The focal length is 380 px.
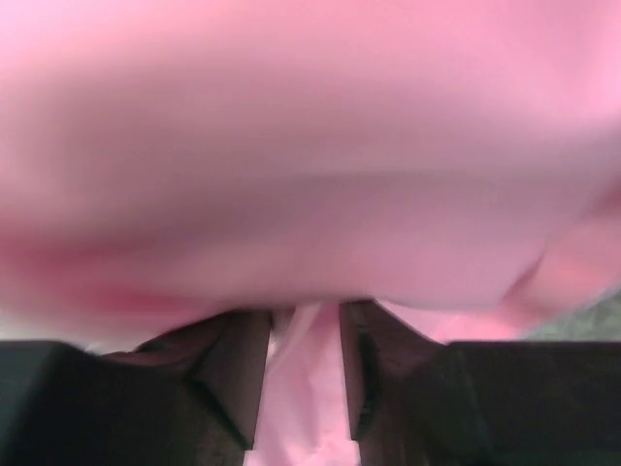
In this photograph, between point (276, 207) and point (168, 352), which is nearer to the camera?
point (168, 352)

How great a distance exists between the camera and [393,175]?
4.22 inches

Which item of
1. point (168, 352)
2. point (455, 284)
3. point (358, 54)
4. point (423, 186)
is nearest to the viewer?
point (168, 352)

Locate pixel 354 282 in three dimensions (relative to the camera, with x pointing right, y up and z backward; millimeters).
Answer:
(12, -17, -124)

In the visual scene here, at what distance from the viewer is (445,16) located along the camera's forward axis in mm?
90

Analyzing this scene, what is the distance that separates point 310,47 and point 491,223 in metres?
0.08

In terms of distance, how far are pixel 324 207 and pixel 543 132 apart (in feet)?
0.22

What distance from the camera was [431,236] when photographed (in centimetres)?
12.2

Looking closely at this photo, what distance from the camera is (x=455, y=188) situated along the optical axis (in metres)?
0.12

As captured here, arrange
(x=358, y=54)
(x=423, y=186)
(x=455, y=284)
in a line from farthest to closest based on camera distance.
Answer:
(x=455, y=284) → (x=423, y=186) → (x=358, y=54)

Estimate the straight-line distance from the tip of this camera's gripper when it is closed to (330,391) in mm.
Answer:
50

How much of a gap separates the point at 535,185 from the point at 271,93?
86mm

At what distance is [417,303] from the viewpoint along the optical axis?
13.8cm

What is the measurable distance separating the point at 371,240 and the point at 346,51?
0.05m

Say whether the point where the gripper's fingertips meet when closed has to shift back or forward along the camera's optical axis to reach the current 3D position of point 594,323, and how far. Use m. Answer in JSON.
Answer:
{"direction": "forward", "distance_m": 0.046}

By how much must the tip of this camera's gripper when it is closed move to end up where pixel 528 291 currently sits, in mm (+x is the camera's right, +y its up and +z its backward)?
(91, -6, -5)

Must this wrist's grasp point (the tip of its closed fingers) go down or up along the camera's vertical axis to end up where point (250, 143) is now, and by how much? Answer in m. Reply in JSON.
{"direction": "up", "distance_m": 0.040}

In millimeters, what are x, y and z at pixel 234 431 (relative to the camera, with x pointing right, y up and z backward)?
(-21, -51, -96)

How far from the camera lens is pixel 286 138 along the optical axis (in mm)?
96

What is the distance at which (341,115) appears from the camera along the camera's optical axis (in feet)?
0.32

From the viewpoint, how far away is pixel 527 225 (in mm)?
131

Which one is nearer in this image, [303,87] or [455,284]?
[303,87]

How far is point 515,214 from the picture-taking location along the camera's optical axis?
0.415ft

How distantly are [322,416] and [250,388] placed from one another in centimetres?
6.2

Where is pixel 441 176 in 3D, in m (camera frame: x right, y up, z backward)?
(0.036, 0.016, -0.111)

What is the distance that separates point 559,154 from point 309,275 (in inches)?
3.26

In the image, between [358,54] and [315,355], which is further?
[315,355]
